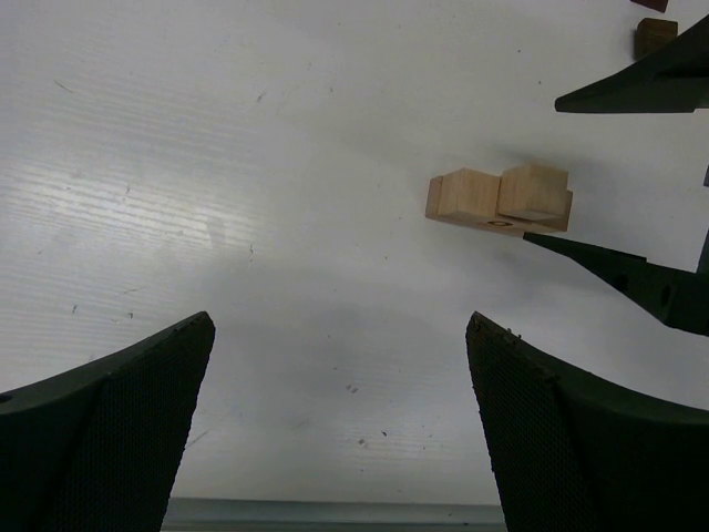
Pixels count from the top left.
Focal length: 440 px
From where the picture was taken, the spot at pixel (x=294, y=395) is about 302 millimetres away.
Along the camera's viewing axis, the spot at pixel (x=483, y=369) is 129 millimetres out.
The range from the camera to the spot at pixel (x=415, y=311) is 326 millimetres.
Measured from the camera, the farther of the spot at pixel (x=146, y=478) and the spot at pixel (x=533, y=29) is the spot at pixel (x=533, y=29).
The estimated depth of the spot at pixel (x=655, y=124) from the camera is 389 millimetres.
